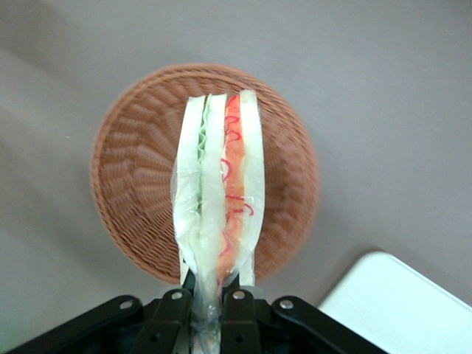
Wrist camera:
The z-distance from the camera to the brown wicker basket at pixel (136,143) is 400 mm.
